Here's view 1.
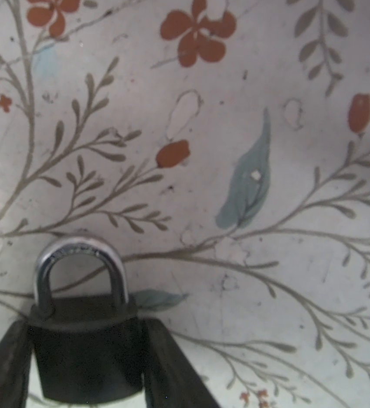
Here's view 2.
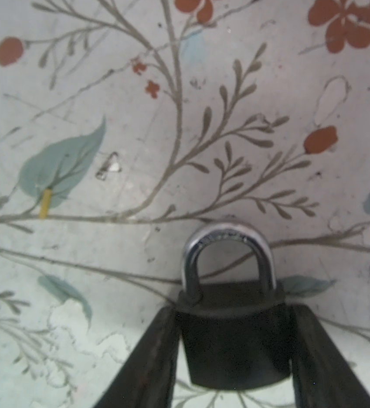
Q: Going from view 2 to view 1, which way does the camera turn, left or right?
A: right
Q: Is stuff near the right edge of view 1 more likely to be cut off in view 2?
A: yes
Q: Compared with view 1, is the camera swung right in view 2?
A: no
